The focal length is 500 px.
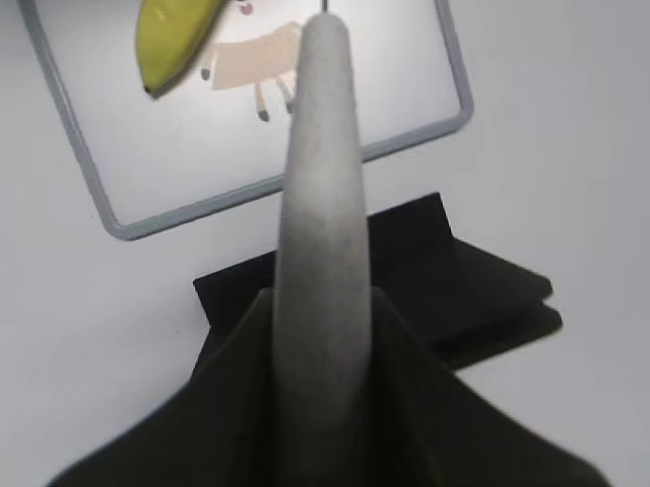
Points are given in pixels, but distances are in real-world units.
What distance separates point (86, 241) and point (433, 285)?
197 millimetres

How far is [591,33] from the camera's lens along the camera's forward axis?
0.951ft

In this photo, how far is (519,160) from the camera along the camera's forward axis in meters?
0.299

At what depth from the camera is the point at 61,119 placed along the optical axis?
275 mm

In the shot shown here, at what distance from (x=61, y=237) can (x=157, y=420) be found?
0.838 ft

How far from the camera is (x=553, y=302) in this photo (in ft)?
1.035

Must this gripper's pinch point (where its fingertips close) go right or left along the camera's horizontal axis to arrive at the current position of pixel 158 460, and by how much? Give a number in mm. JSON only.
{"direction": "left", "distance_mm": 19}

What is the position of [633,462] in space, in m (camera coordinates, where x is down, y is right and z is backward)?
(0.160, 0.206, -0.337)

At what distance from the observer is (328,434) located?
0.081m

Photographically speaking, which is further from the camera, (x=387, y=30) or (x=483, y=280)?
(x=387, y=30)

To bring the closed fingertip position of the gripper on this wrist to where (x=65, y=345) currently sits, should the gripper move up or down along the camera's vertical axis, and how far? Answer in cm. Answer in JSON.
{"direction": "down", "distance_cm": 4.6}

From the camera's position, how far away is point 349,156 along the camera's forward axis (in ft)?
0.303

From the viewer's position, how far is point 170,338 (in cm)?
30.2

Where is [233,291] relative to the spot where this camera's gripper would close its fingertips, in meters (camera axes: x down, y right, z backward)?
(0.015, -0.055, -0.176)

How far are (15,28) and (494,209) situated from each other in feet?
0.943

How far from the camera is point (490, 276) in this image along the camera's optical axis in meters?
0.223

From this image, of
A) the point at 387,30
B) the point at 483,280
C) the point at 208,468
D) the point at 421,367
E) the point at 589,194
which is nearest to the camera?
the point at 208,468

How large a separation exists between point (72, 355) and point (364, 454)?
0.270 metres

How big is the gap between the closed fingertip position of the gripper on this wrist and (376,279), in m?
0.154

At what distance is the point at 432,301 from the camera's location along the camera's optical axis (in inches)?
8.56

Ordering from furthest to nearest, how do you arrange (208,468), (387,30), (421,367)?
1. (387,30)
2. (421,367)
3. (208,468)

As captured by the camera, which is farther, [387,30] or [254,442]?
[387,30]

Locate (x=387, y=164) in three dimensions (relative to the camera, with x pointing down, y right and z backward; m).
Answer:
(-0.036, 0.036, -0.295)

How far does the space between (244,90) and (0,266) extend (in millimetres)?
172

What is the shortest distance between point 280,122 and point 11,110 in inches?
5.79

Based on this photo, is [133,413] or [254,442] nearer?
[254,442]

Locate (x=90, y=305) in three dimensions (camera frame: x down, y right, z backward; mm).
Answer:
(48, -139, -295)
